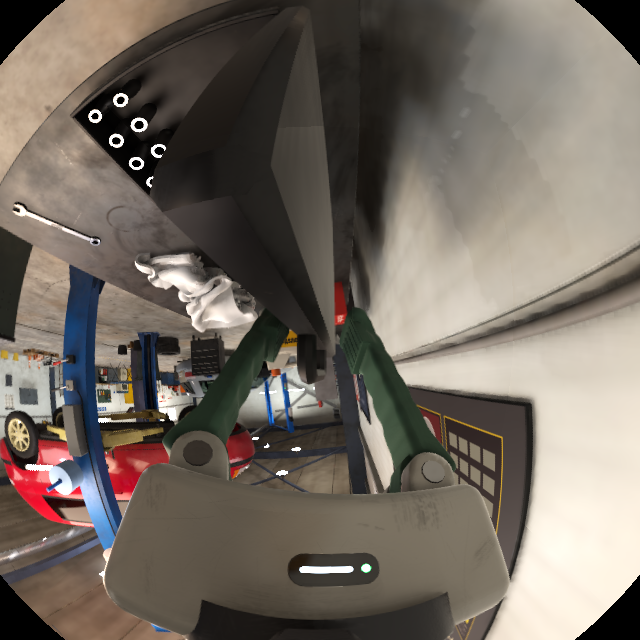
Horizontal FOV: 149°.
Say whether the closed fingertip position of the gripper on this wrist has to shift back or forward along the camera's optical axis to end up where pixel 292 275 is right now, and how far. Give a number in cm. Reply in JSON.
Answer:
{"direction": "back", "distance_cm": 11.2}

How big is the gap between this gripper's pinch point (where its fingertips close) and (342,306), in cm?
67.3

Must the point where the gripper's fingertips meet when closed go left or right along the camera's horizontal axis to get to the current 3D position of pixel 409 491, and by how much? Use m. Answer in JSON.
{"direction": "right", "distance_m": 0.028}

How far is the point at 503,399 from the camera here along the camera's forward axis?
0.908 feet

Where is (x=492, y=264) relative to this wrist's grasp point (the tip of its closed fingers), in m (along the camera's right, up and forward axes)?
(0.240, 0.078, 0.099)

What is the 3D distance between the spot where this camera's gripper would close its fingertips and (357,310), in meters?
0.031

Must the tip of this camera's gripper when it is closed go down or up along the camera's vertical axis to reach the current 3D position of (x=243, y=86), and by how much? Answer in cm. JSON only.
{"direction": "up", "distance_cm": 4.7}

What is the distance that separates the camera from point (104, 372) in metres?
8.115

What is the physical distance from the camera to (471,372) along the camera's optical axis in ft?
1.227

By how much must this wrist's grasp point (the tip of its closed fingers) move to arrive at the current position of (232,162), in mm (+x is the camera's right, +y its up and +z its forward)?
(-10, 24, -149)

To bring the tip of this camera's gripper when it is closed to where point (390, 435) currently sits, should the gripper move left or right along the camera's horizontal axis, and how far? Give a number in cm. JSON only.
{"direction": "right", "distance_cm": 3.4}

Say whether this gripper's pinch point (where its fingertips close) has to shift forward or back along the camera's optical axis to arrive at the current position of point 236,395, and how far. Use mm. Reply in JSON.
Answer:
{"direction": "back", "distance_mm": 84}

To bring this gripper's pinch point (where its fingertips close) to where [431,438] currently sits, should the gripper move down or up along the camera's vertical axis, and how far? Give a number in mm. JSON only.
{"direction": "down", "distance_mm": 45}

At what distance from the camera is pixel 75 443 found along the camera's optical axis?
985 millimetres

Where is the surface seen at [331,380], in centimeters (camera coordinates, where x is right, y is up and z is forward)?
(21.8, -114.9, 458.2)

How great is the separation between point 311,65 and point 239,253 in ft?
0.475

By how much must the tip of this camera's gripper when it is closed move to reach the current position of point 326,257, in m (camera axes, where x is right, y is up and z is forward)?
(0.007, 0.048, 0.002)

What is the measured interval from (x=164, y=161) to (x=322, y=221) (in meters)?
0.125

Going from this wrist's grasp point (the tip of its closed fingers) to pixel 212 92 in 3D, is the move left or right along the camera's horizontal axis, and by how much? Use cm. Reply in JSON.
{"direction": "left", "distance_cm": 2.0}

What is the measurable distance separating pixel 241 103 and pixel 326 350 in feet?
0.769
